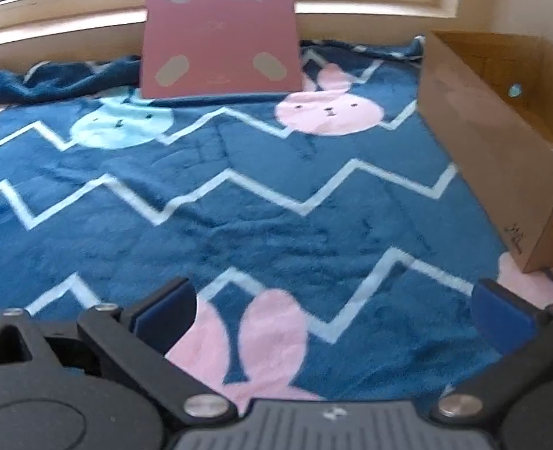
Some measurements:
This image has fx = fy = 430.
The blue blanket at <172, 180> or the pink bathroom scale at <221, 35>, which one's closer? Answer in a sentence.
Of the pink bathroom scale at <221, 35> and the blue blanket at <172, 180>, the lower depth value goes to the blue blanket.
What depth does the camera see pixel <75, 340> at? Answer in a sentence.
From the viewpoint of this photo, pixel <75, 340> is 9.4 cm away.
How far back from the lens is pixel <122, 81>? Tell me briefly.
The depth of pixel <122, 81> is 66.1 cm.
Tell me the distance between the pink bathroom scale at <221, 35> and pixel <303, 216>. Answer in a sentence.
The actual distance between the pink bathroom scale at <221, 35> and pixel <303, 216> is close to 38.4 cm.
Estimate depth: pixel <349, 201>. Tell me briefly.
The distance between the lens and pixel <349, 201> is 45.6 cm.
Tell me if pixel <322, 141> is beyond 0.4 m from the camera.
yes
